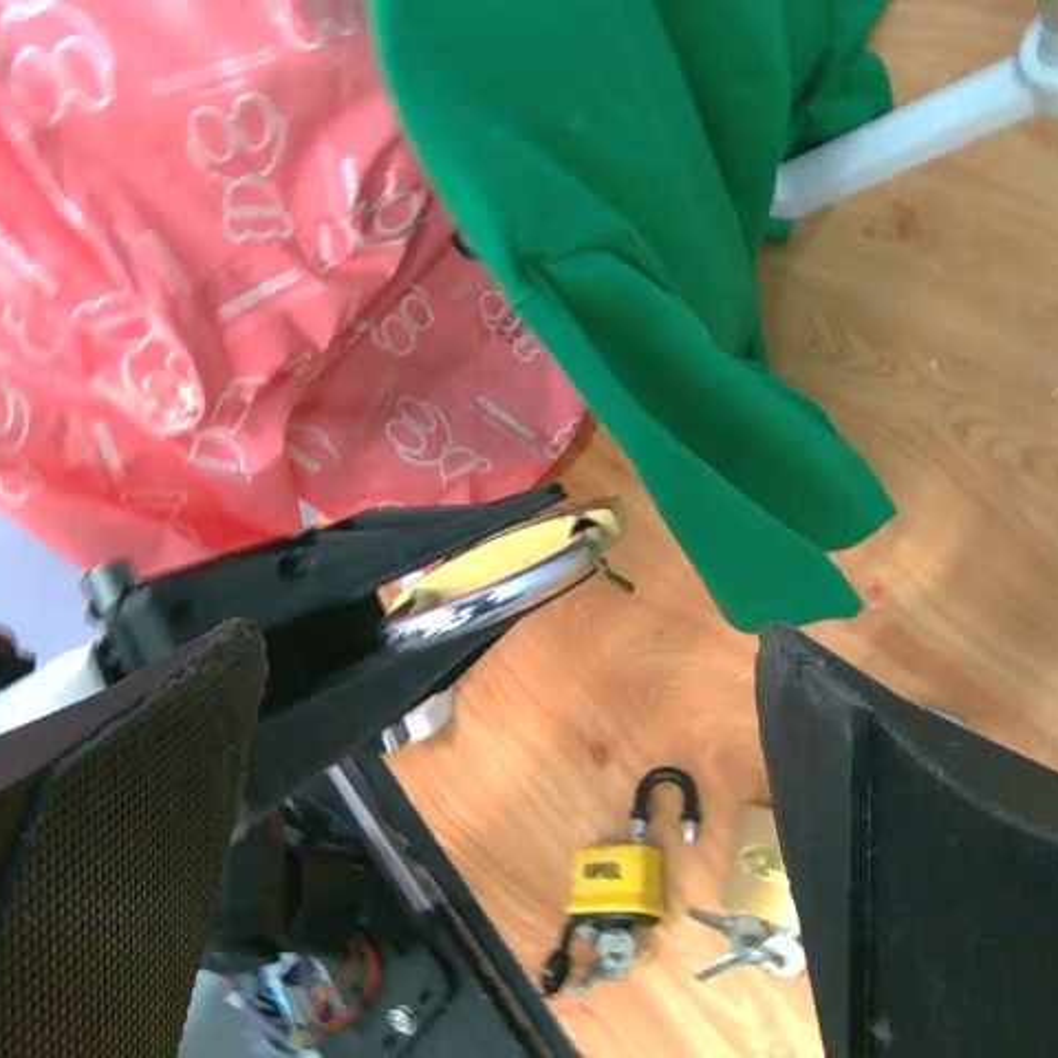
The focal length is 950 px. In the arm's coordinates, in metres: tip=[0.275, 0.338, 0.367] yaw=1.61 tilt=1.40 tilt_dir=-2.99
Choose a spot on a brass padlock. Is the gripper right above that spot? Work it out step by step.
Brass padlock: pixel (754, 893)
Going straight down, the gripper lands at: (1011, 891)
Gap right in the picture ≈ -0.110 m
Gap up in the picture ≈ 0.006 m
Picture right, in the arm's axes = (cos(yaw), sin(yaw)) = (cos(1.61), sin(1.61)) = (-0.039, 0.999)
Picture up, in the arm's axes = (-sin(yaw), cos(yaw)) = (-0.999, -0.039)
Move = gap right × picture right + gap up × picture up = -0.110 × (-0.039, 0.999) + 0.006 × (-0.999, -0.039) = (-0.002, -0.110) m
Goal = tip + move = (0.275, 0.338) + (-0.002, -0.110) = (0.273, 0.228) m
Length of the move = √((-0.002)² + (-0.110)²) = 0.110 m
Lined up (within 0.02 m)? 0.110 ≥ 0.02, so no
